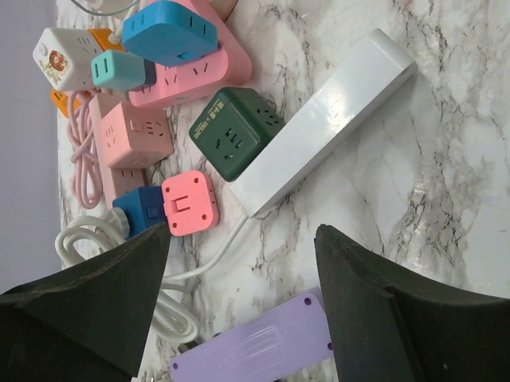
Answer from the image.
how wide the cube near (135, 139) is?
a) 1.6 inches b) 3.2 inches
b
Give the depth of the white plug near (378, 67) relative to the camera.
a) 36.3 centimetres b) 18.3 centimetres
b
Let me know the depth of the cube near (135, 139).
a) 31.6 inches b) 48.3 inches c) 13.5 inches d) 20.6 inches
c
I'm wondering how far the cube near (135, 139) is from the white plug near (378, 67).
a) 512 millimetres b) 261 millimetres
b
